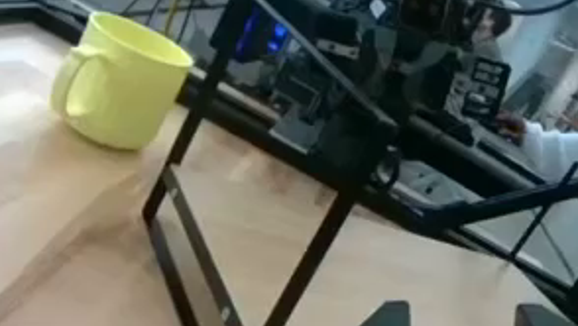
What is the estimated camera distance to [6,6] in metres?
0.751

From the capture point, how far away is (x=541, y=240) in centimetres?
80.2

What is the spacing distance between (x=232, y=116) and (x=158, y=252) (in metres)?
0.357

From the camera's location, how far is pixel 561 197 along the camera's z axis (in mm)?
744

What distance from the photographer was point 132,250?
43.9cm

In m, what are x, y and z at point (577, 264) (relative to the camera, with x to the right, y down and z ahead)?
(0.379, 0.132, 0.784)

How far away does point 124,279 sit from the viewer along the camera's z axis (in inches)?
15.59

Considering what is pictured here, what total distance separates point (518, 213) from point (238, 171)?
35.5 cm

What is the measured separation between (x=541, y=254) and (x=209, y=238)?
567mm

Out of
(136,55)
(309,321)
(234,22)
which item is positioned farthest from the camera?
(136,55)

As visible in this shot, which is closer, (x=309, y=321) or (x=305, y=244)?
(x=309, y=321)

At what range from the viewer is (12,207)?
0.429 meters

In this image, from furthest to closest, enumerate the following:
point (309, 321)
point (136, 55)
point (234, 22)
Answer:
1. point (136, 55)
2. point (234, 22)
3. point (309, 321)

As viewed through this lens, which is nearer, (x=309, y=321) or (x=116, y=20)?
(x=309, y=321)

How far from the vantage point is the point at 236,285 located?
36.4 centimetres

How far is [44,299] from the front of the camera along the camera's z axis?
345 mm

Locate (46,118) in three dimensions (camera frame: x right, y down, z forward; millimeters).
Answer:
(-196, -35, 573)

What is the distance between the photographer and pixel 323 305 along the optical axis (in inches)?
14.61

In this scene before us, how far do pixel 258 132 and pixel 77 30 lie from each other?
228mm

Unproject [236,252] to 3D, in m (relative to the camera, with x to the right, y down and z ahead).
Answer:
(-0.030, 0.055, 0.398)

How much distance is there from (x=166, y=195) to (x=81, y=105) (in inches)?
5.20

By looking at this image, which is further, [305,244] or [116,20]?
[116,20]

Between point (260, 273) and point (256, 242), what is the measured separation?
3.6 cm
